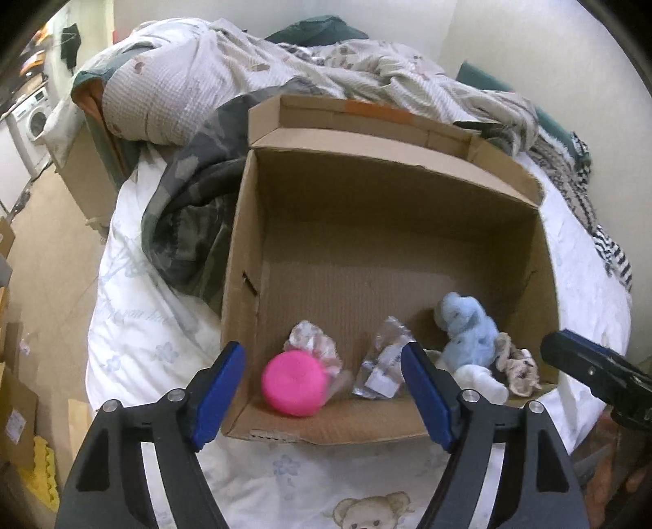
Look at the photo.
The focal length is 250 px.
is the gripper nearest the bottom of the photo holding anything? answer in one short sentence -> no, its jaws are apart with nothing held between them.
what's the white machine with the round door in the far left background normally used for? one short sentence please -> it's normally used for washing clothes.
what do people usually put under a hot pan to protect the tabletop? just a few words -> a trivet or heat mat
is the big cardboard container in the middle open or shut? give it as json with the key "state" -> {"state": "open"}
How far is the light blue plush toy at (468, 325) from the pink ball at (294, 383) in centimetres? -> 14.8 centimetres
